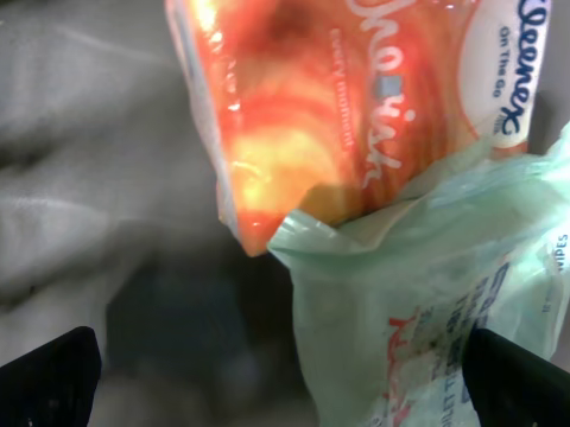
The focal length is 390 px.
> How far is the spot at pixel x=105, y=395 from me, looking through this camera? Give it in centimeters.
10.7
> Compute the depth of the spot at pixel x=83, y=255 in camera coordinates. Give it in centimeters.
9.4
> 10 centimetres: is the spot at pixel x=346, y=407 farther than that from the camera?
no
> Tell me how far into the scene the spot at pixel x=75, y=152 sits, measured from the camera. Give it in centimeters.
8.7
